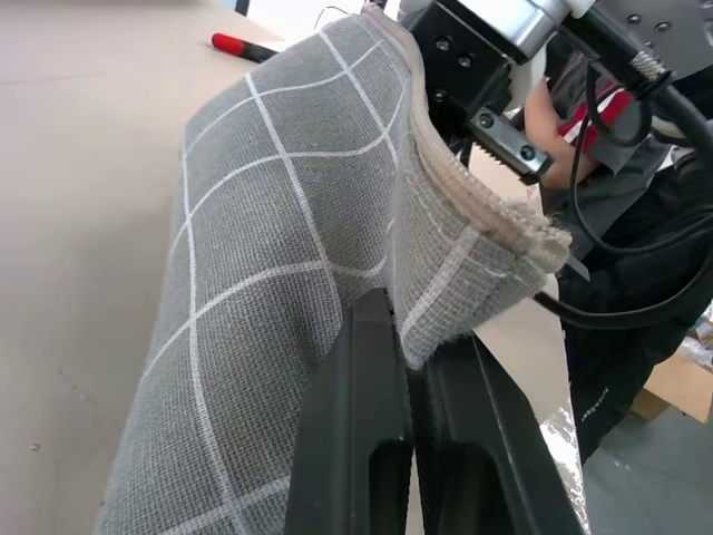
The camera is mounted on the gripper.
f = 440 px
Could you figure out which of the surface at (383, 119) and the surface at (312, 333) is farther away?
The surface at (383, 119)
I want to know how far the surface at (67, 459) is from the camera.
11.8 centimetres
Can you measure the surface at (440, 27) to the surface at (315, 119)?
7.0 centimetres
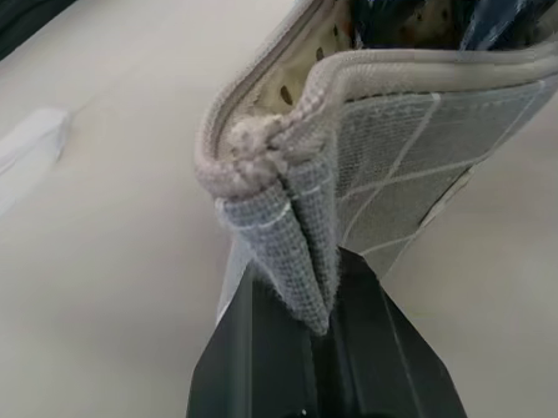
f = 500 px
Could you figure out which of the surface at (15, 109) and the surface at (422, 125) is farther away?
The surface at (15, 109)
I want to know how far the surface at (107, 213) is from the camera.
21.7 centimetres
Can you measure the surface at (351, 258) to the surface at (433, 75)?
3.4 centimetres
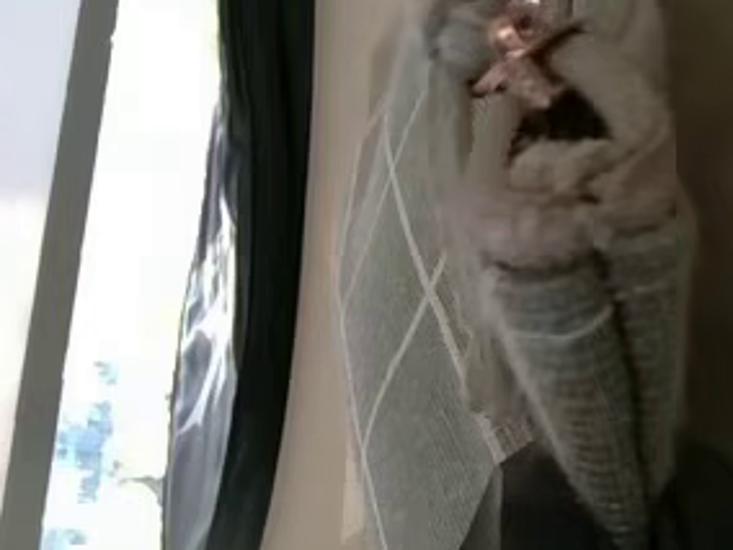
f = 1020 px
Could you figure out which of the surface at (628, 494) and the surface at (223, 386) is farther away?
The surface at (223, 386)
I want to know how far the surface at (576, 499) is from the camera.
7.1 centimetres
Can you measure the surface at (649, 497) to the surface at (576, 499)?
0.6 centimetres
